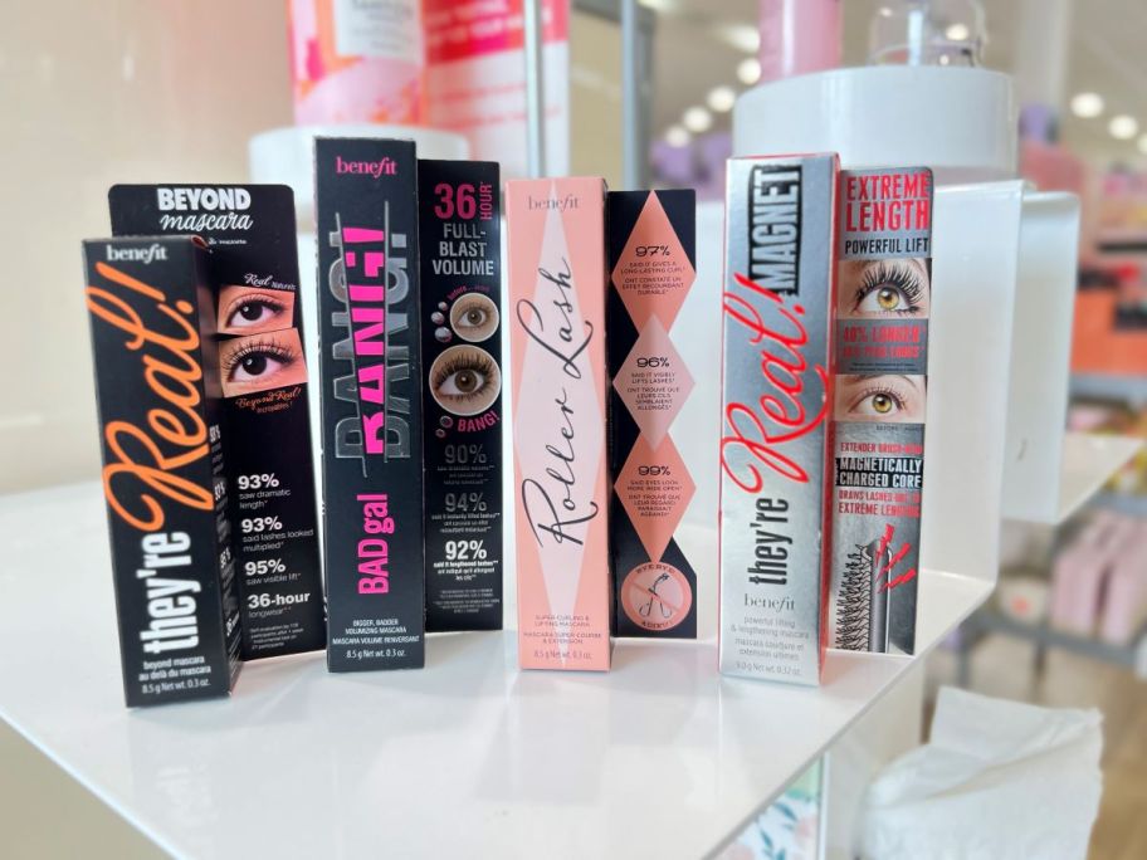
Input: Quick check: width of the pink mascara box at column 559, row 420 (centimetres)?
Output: 2.6cm
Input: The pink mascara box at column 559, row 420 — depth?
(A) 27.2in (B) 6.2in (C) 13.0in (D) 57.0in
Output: (C)
